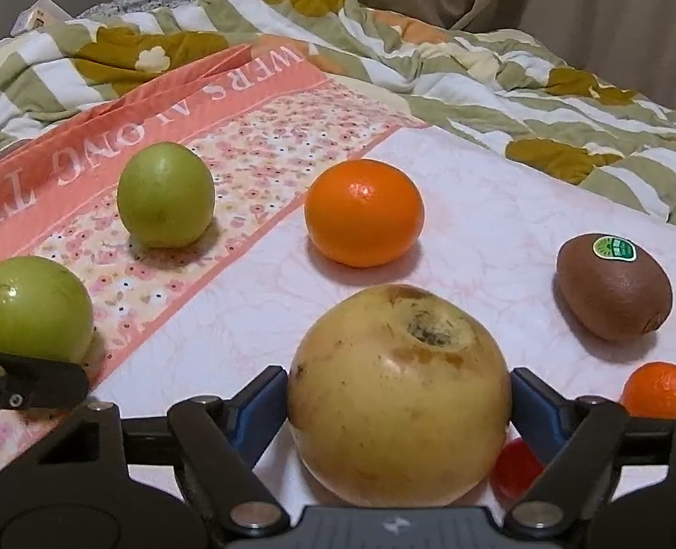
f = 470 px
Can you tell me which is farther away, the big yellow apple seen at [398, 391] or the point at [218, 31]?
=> point at [218, 31]
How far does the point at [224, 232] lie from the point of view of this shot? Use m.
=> 0.251
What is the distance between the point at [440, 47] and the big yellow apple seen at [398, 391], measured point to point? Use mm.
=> 1033
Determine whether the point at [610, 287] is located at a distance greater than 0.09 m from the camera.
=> yes
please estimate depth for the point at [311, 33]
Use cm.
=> 93.1
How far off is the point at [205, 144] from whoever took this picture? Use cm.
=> 32.0
